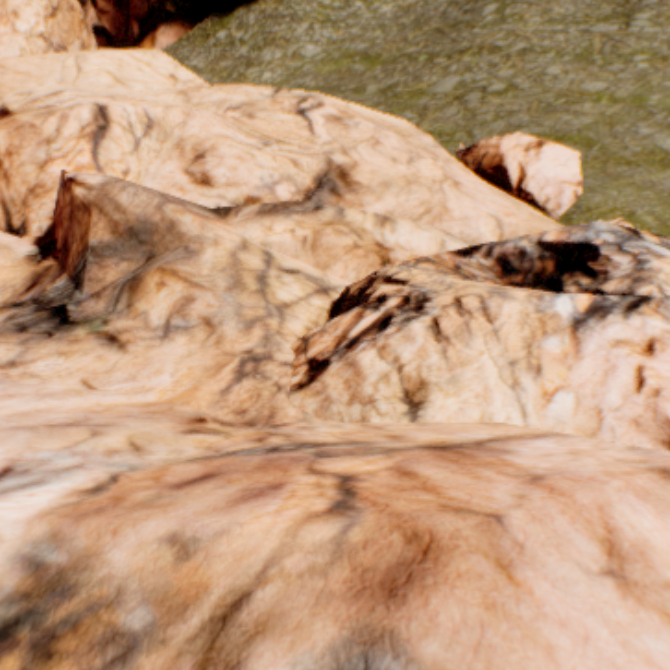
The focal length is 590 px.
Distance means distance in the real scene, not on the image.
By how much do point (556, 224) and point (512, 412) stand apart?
32.3ft

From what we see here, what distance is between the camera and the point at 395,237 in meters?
11.7

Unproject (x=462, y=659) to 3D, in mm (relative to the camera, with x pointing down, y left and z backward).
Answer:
(1087, -406, -2018)

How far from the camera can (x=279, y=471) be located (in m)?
3.58

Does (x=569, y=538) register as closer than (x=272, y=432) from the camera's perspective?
Yes

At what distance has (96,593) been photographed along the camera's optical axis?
2.60 metres

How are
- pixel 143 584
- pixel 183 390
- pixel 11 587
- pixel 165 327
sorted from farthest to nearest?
pixel 165 327
pixel 183 390
pixel 11 587
pixel 143 584

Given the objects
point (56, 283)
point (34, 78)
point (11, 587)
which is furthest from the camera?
point (34, 78)

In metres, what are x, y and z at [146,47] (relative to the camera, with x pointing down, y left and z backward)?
(-19.60, 13.07, -39.57)

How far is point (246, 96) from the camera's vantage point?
18012 millimetres

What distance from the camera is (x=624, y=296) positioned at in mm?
6816

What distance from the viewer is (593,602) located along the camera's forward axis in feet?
7.81

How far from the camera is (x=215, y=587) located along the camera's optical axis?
2.46m

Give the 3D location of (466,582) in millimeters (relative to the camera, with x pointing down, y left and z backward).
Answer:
(911, -459, -2230)

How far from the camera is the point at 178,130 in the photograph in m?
14.7

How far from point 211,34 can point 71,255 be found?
2909 centimetres

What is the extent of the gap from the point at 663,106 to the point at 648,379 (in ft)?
50.2

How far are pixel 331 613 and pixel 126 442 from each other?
11.4 ft

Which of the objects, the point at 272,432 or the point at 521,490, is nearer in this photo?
the point at 521,490

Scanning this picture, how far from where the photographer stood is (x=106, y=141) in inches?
540

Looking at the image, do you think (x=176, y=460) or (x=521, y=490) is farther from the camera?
(x=176, y=460)

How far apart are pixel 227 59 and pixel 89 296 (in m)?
26.0

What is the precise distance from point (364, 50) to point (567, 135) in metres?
14.2
